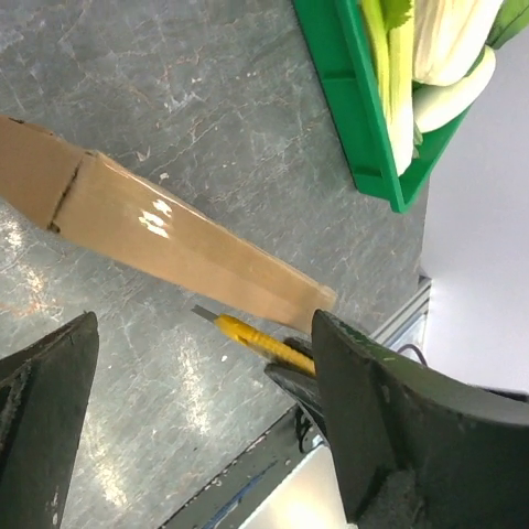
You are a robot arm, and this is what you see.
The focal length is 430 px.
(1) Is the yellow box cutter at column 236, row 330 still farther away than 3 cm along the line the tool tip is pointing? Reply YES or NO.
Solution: YES
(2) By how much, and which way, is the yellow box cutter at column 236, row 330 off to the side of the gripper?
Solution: It comes to 0.019 m to the right.
